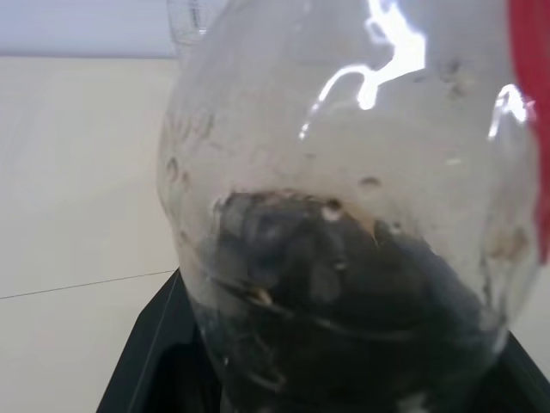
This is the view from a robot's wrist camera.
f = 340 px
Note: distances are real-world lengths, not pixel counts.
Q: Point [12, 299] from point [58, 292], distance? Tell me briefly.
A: The estimated distance from point [58, 292] to point [12, 299] is 18 millimeters.
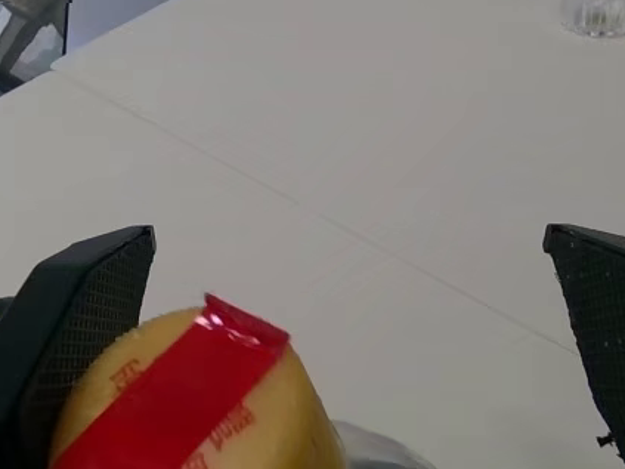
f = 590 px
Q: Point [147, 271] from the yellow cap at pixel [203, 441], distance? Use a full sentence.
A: The estimated distance from the yellow cap at pixel [203, 441] to point [147, 271] is 44 millimeters.
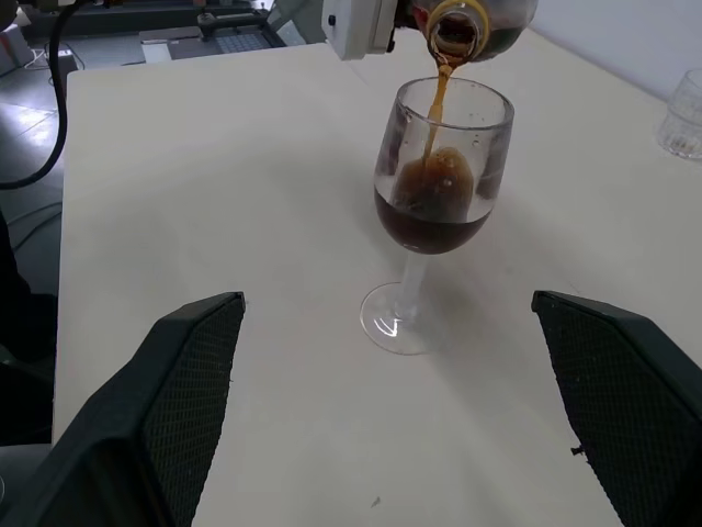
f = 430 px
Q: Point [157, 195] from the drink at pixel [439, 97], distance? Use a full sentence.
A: The estimated distance from the drink at pixel [439, 97] to point [157, 195] is 308 millimeters.
